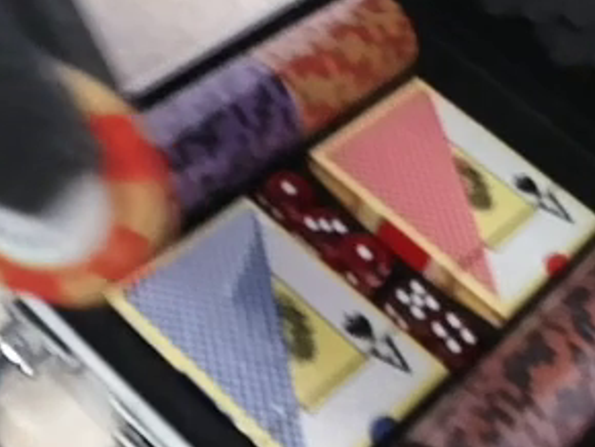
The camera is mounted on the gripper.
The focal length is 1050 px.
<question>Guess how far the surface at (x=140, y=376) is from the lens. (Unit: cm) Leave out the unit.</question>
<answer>29.8</answer>
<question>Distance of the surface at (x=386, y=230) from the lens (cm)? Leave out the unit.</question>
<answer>36.5</answer>
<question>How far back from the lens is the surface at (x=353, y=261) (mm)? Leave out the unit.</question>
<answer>353</answer>
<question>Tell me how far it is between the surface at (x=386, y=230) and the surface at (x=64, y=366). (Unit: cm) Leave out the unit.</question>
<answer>12.5</answer>
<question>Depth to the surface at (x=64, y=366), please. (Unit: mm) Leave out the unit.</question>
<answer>298</answer>
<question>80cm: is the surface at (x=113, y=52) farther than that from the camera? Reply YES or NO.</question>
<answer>NO.</answer>
